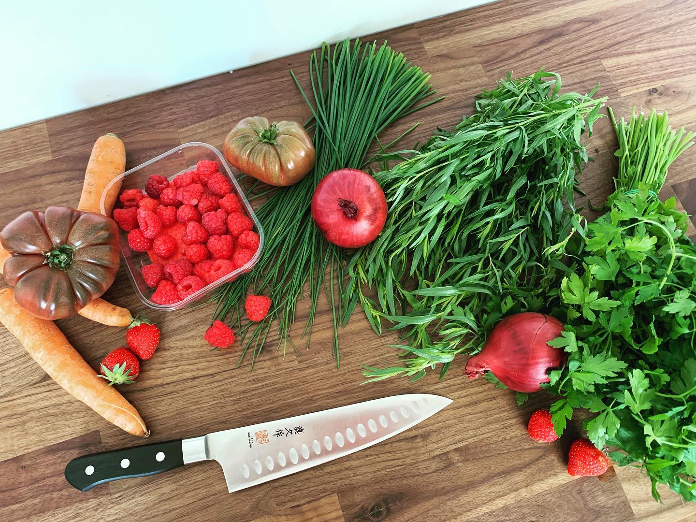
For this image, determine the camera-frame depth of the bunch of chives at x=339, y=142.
61.3 centimeters

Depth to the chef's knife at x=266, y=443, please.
54.6 centimeters

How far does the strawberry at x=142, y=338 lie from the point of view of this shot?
56.1 centimeters

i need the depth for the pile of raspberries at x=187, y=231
56.8 centimeters

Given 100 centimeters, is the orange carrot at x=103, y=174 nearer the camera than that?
yes

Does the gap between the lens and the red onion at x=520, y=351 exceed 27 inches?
no

